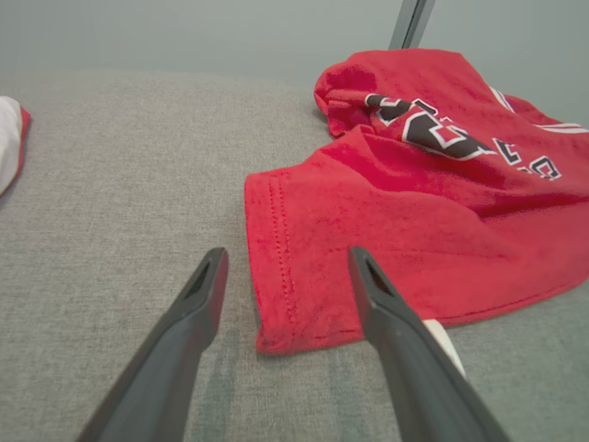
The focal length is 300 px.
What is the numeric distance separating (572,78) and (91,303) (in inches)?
40.16

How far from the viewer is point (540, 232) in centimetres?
19.0

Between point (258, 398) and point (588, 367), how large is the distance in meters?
0.167

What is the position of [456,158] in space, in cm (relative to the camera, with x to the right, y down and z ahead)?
(9.9, -3.8, 18.3)

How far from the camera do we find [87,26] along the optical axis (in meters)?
0.518

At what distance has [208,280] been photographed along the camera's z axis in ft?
0.285

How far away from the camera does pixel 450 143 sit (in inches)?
7.10

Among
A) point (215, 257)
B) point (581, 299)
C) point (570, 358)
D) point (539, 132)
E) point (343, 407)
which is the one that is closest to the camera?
point (215, 257)

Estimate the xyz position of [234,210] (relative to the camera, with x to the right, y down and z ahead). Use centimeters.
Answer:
(-3.6, -0.6, 18.3)

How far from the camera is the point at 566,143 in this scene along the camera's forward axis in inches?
10.72

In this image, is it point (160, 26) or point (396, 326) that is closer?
point (396, 326)

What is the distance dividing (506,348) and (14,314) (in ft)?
0.761

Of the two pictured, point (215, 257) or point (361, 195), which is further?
point (361, 195)

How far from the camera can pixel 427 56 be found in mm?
299

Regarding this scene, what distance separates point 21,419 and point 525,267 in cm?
24.8

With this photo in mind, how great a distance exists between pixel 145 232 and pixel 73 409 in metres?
0.084

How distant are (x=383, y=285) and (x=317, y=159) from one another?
104mm

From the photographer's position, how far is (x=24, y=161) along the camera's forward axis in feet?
0.652

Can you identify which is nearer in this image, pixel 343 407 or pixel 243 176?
pixel 343 407

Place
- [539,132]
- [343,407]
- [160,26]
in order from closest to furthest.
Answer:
[343,407], [539,132], [160,26]

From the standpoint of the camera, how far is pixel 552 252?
182 mm

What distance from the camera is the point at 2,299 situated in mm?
134

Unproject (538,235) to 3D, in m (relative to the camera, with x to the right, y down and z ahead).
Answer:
(0.155, 0.009, 0.189)
